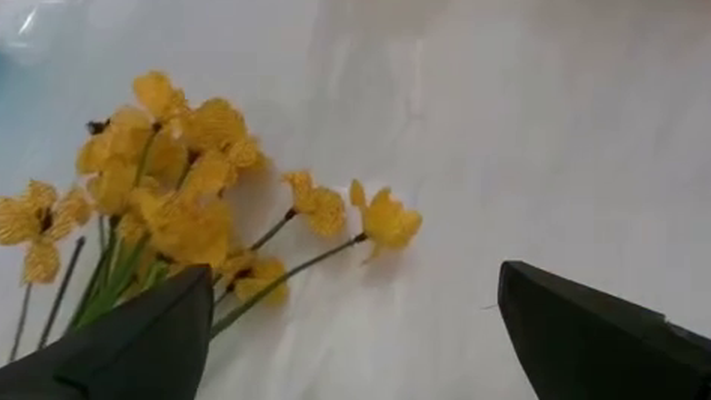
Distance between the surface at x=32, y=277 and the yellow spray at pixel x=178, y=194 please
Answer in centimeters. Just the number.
5.7
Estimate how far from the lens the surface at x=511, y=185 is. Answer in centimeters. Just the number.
21.0
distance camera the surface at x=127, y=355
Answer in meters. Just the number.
0.066
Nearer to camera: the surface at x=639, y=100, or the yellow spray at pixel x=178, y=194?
yellow spray at pixel x=178, y=194
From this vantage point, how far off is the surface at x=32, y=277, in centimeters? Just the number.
15.0
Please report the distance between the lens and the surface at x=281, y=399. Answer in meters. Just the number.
0.170
